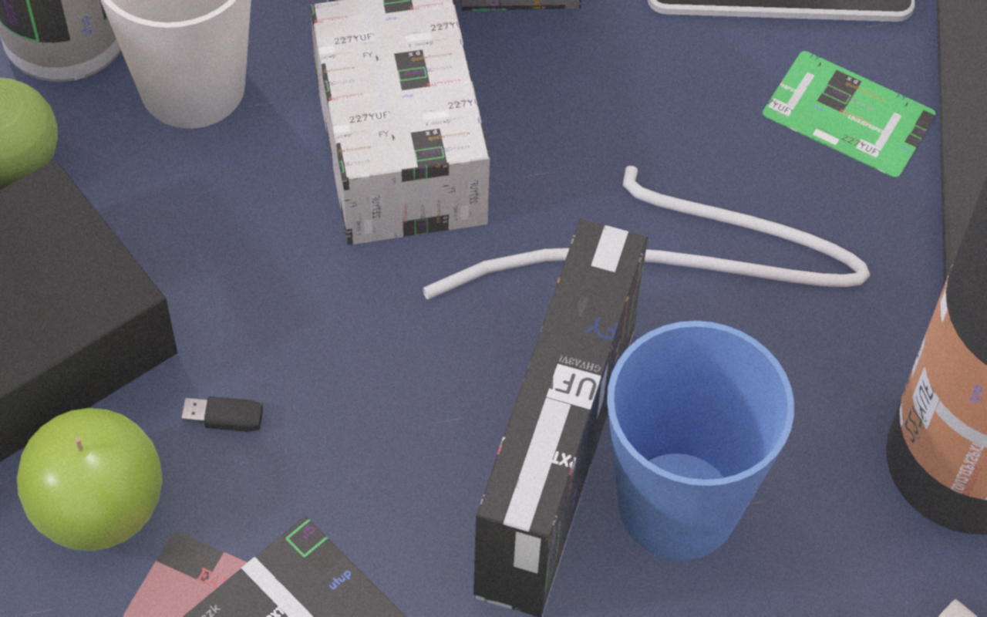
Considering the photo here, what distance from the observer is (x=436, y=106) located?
3.775 ft

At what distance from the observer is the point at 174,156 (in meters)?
1.21

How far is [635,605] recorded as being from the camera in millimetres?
1076

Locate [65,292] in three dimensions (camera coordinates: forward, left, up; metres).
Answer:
(1.095, 0.218, 0.008)

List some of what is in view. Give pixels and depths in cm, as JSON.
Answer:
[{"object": "box", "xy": [400, 117], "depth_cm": 114.6}]

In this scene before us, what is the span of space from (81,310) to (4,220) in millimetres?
70

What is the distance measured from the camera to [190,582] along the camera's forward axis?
3.530 feet

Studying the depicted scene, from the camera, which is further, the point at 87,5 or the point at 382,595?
the point at 87,5

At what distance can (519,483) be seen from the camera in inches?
39.45

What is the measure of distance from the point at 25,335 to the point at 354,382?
6.79 inches

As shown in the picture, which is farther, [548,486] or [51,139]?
[51,139]

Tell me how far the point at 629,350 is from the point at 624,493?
0.248 ft

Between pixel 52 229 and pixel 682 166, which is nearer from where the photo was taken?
pixel 52 229

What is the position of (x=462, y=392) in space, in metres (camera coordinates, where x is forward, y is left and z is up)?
(1.136, 0.016, -0.044)

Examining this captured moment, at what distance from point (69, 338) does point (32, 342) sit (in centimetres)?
1.8

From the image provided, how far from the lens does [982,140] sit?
1.21 metres

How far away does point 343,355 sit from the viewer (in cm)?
114.6

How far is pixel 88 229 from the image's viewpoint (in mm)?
1115
